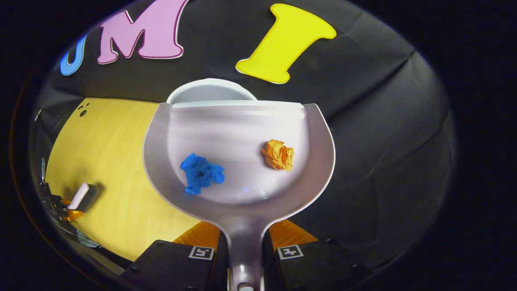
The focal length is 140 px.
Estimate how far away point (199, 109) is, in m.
0.174
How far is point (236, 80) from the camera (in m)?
0.329
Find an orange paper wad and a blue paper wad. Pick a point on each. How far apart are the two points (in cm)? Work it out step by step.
Orange paper wad: pixel (278, 154), depth ≈ 16.3 cm
Blue paper wad: pixel (199, 172), depth ≈ 15.9 cm
Difference across the image ≈ 9.4 cm
Depth difference = 16.3 − 15.9 = 0.4 cm
Total distance = √(difference across the image² + depth difference²) = √(9.4² + 0.4²) = 9.4 cm
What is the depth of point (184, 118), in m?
0.178
